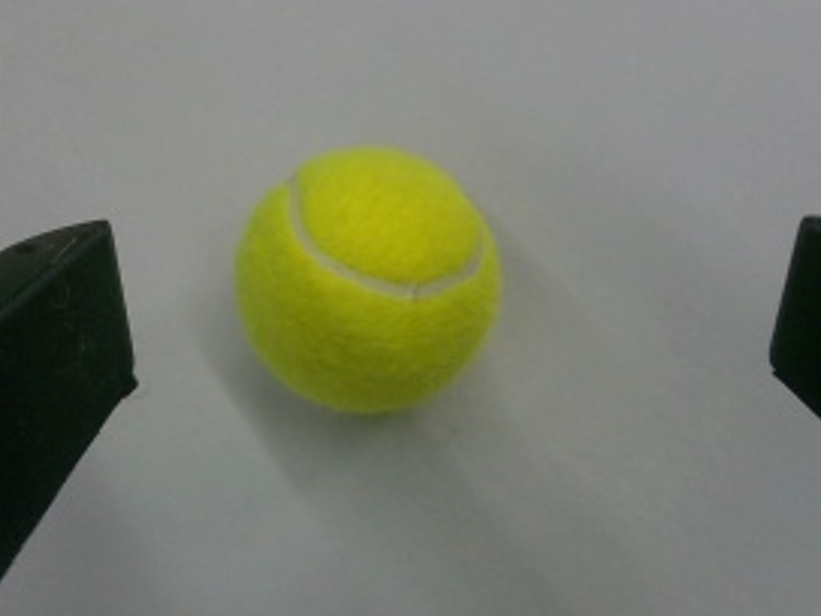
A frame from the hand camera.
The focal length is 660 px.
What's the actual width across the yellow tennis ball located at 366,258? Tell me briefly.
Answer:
6.0 cm or so.
